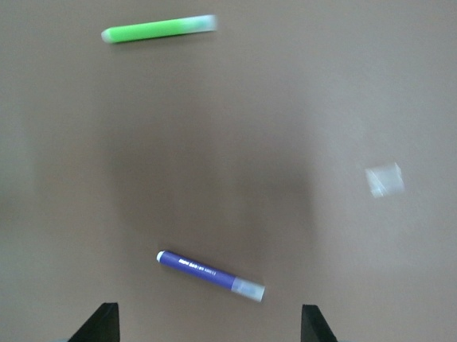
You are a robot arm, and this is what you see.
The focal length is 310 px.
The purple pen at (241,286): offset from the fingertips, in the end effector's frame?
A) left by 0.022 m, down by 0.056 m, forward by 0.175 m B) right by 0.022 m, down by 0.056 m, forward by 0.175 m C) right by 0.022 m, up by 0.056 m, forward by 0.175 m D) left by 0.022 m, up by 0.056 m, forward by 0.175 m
B)
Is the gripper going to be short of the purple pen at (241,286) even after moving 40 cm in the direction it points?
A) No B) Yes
A)
